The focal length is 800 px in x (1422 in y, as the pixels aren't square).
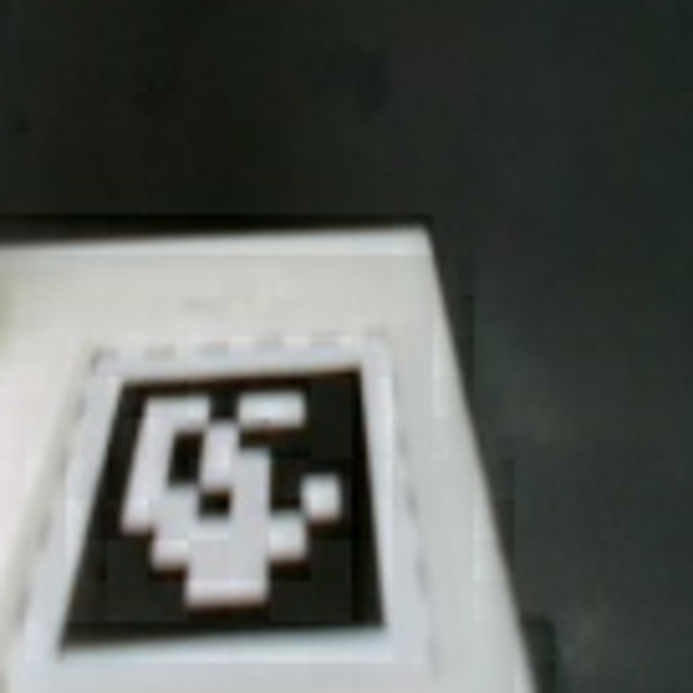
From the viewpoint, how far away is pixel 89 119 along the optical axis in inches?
5.25

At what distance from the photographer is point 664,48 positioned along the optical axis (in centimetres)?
13.5

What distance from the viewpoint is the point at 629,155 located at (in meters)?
0.14

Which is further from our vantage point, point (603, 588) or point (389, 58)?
point (603, 588)

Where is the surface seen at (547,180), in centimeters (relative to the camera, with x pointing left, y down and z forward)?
(-3.5, -1.6, 13.9)

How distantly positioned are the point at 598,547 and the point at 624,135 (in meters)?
0.04

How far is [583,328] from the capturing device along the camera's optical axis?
0.477 ft

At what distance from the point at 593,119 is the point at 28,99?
0.313 ft

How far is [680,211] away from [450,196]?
0.04m

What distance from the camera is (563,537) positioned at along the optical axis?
0.15 meters

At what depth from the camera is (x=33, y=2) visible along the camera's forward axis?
0.13 metres

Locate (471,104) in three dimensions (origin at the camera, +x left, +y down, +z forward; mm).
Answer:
(-21, -23, 136)

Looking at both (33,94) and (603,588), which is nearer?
(33,94)

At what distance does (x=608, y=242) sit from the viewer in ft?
0.47

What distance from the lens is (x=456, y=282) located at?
0.14m

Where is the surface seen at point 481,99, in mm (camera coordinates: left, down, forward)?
(-23, -24, 136)

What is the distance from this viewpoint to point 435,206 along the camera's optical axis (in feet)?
0.46

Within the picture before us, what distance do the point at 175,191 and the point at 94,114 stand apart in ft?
0.05

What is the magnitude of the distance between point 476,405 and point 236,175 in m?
0.05
